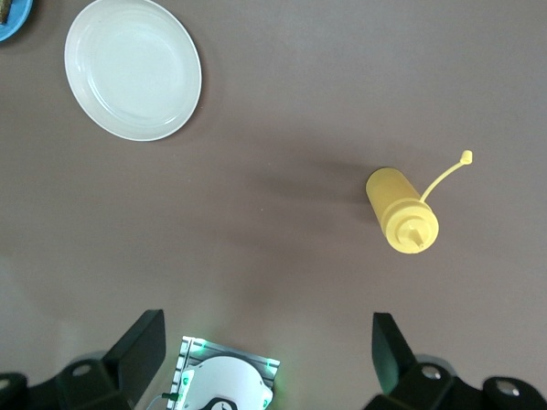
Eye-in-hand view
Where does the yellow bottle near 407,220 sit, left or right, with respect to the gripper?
right

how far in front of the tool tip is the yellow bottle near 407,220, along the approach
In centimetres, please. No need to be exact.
about 24 centimetres

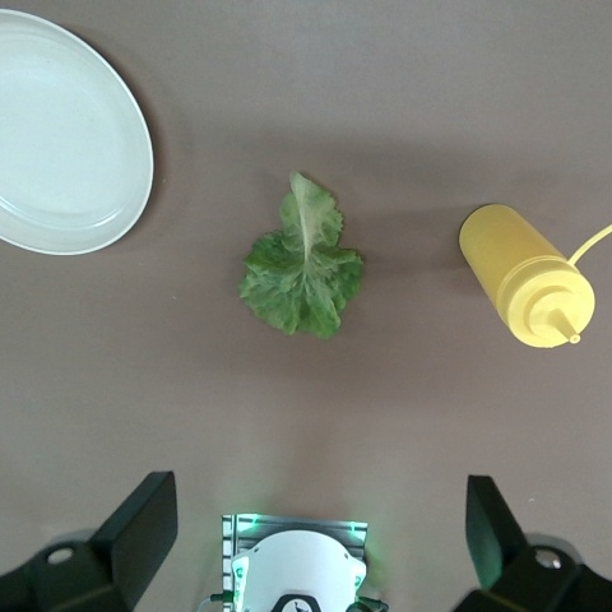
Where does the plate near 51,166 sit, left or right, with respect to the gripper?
left

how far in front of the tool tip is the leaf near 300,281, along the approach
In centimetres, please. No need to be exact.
about 33 centimetres

